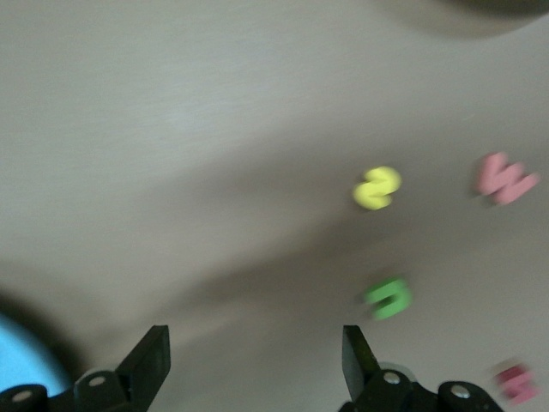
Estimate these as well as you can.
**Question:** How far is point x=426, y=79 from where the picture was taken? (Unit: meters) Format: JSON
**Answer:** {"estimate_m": 0.20}

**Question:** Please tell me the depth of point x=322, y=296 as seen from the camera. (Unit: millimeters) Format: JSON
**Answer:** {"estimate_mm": 228}

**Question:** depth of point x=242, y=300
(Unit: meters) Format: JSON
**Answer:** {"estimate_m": 0.23}

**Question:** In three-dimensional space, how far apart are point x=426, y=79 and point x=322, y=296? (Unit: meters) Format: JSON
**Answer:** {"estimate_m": 0.15}

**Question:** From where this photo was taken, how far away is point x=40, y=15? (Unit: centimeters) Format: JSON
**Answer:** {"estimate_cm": 18}

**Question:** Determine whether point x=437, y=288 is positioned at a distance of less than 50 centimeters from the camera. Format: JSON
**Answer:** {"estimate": true}

